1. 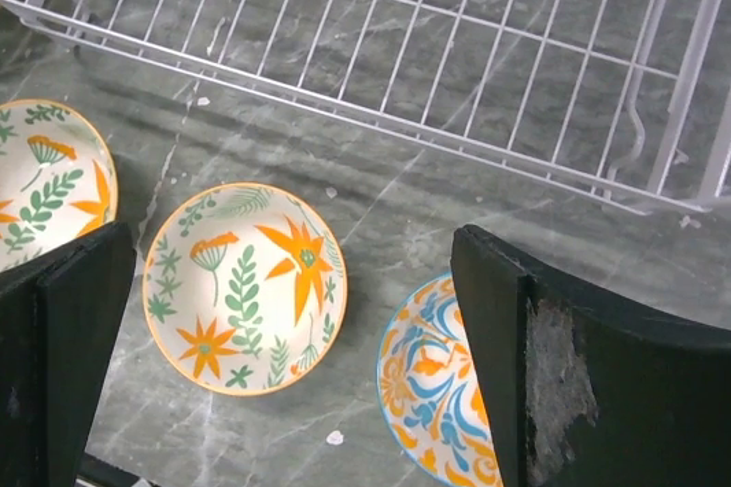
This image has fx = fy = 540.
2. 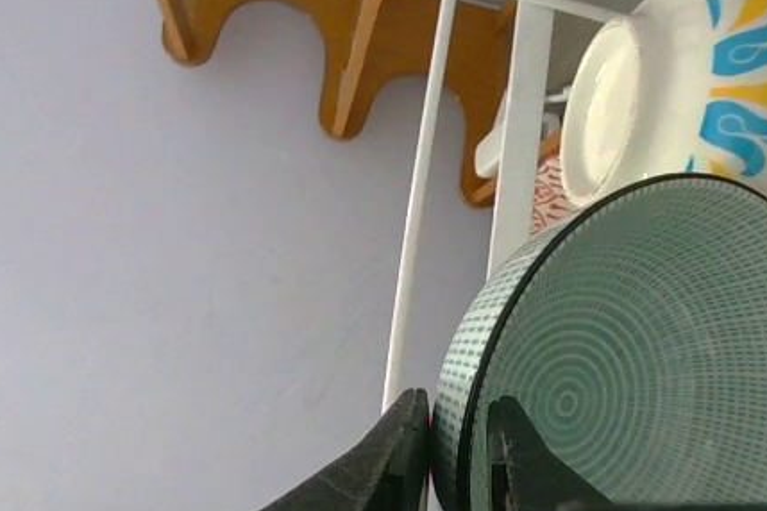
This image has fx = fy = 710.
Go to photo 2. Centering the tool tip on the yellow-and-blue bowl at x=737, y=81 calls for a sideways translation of 62 mm to the right.
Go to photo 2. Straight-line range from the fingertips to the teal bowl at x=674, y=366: 61 mm.
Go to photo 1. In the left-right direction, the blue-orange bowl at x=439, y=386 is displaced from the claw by 83 mm to the right.
